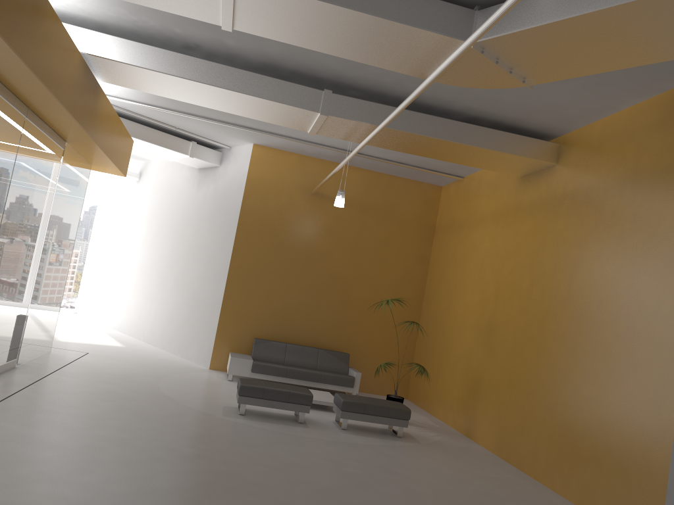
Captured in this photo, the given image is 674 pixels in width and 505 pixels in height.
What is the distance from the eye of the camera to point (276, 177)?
38.2 feet

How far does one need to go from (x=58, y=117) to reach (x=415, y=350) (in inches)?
312

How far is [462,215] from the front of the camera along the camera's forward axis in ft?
36.0

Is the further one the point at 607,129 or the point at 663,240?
the point at 607,129

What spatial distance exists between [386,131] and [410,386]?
6.08 meters

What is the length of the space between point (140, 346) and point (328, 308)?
429 centimetres

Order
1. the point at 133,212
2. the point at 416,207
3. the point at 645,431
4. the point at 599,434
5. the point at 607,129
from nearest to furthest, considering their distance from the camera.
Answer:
1. the point at 645,431
2. the point at 599,434
3. the point at 607,129
4. the point at 416,207
5. the point at 133,212

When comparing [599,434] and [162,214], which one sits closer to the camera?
[599,434]

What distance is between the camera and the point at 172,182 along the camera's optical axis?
1408 cm

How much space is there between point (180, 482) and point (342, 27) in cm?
415

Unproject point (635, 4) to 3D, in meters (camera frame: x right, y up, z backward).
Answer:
(2.09, 1.74, -4.08)

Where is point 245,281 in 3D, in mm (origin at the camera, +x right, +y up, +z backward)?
(-1786, -561, -11434)

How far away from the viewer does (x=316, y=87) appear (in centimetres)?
789

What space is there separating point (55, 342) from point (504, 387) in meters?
8.26

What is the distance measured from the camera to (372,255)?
1197 centimetres

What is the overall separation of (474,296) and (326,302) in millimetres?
3192

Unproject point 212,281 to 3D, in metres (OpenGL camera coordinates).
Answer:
(-2.50, -0.58, -11.75)

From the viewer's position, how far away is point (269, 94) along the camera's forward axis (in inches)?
287

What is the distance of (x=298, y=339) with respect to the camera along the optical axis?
456 inches

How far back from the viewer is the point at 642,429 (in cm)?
558

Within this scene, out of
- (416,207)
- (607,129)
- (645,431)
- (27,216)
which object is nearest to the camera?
(645,431)

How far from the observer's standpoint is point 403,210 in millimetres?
12149

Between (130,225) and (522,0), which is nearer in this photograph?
(522,0)
